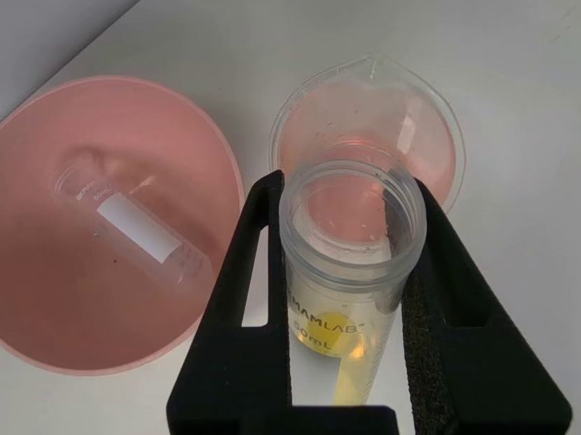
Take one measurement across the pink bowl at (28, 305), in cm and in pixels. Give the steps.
Physical size ≈ 14.8 cm
Edges: (35, 365), (149, 81)
Apparent size = √((149 - 35)² + (365 - 81)²) = 306 px
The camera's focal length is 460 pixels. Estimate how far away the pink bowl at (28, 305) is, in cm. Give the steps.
Depth = focal length · physical size / apparent size = 460 · 14.8 / 306 = 22.2 cm
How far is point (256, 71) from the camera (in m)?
0.314
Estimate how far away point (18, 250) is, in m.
0.256
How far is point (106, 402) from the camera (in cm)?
28.8
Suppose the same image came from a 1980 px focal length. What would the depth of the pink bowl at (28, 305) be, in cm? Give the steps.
Depth = focal length · physical size / apparent size = 1980 · 14.8 / 306 = 95.8 cm
